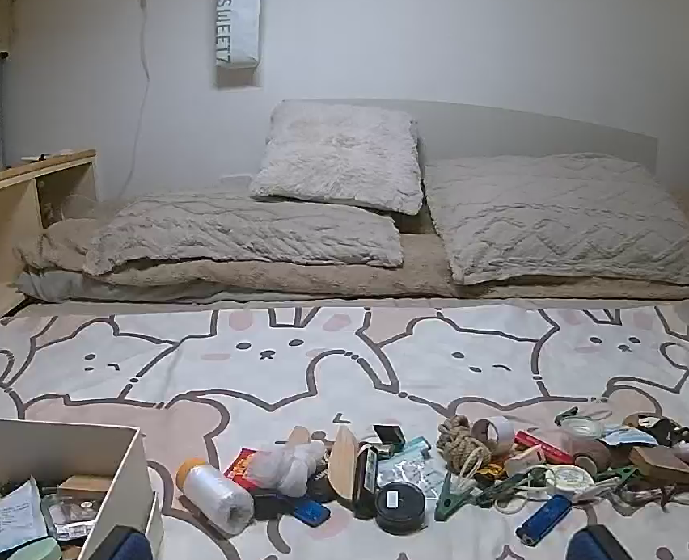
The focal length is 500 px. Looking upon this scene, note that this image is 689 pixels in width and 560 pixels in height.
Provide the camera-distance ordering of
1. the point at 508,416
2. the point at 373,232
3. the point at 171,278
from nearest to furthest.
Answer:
the point at 508,416 → the point at 171,278 → the point at 373,232

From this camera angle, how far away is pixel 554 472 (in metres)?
0.46

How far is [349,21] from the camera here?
1.24 meters

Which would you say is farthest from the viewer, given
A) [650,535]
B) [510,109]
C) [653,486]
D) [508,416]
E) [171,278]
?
[510,109]

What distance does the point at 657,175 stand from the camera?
1376 millimetres

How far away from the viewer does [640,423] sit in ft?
1.77

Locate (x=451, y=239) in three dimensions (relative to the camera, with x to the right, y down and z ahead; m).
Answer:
(0.231, -0.092, 1.066)

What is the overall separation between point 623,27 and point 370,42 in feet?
2.59

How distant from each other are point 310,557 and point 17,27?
65.14 inches

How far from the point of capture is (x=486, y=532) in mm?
395

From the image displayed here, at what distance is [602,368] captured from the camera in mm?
696

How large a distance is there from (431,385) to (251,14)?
40.45 inches

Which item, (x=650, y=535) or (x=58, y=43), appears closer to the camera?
(x=650, y=535)

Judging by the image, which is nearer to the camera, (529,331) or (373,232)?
(529,331)

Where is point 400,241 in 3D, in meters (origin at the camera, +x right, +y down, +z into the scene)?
(0.119, -0.084, 1.058)

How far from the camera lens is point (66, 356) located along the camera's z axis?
0.73 metres

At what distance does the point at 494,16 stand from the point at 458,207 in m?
0.63

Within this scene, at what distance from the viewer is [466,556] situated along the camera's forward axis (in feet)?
1.20

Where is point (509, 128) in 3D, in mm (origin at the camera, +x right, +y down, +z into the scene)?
(462, -453, 1339)

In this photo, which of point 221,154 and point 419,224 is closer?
point 419,224

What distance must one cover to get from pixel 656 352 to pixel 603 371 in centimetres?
15.1

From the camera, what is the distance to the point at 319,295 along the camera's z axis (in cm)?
98.0

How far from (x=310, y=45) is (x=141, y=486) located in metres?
1.21
